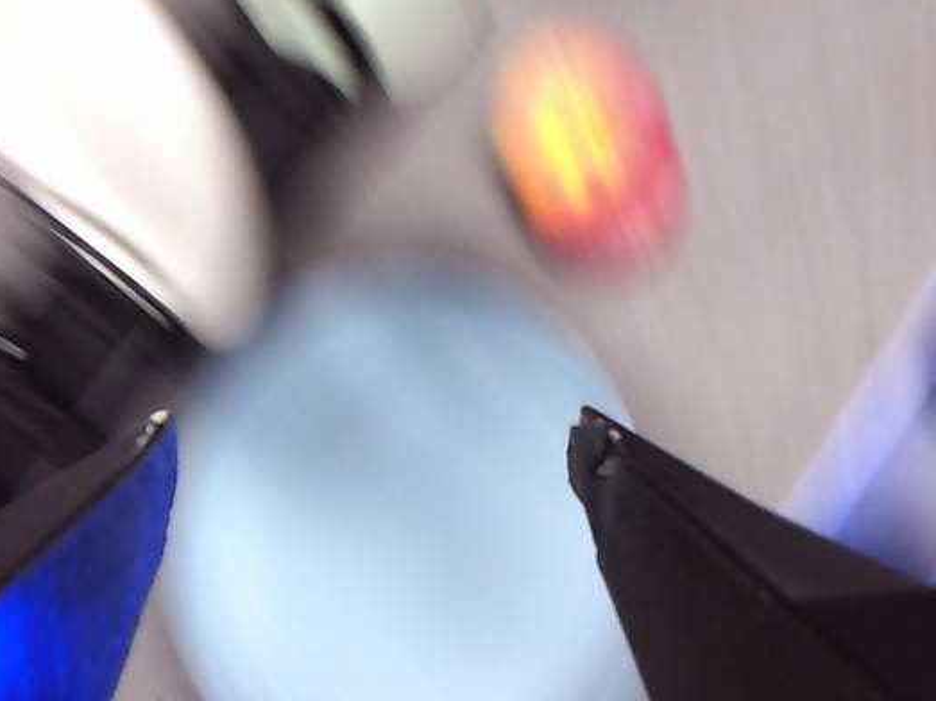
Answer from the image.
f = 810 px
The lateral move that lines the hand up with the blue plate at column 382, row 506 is 0.2 cm right.
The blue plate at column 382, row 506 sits 35.0 cm from the camera.
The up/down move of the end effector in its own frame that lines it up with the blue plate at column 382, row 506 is 14.5 cm down.
